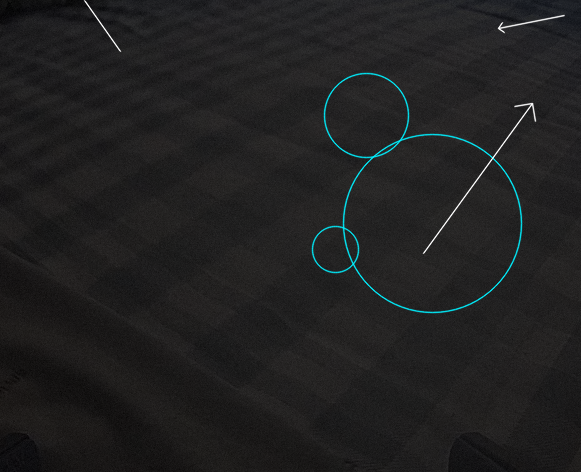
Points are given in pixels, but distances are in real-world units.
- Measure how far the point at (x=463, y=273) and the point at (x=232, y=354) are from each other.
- The direct distance between the point at (x=463, y=273) and the point at (x=232, y=354) works out to 12.4 centimeters.
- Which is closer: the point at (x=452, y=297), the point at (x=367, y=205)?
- Of the point at (x=452, y=297) and the point at (x=367, y=205), the one in front from the camera's view is the point at (x=452, y=297).
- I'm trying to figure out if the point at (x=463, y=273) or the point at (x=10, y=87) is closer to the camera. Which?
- For the point at (x=463, y=273) versus the point at (x=10, y=87), closer to the camera is the point at (x=463, y=273).
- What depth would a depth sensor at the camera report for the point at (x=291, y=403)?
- The depth of the point at (x=291, y=403) is 23.6 centimeters.
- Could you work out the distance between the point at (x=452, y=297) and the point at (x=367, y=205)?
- The Euclidean distance from the point at (x=452, y=297) to the point at (x=367, y=205) measures 7.9 centimeters.
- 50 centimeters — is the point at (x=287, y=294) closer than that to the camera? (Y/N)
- Y
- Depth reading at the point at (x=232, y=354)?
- From the viewpoint of this photo, the point at (x=232, y=354) is 25.4 centimeters away.
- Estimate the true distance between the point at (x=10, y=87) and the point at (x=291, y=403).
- The point at (x=10, y=87) and the point at (x=291, y=403) sit about 38.1 centimeters from each other.
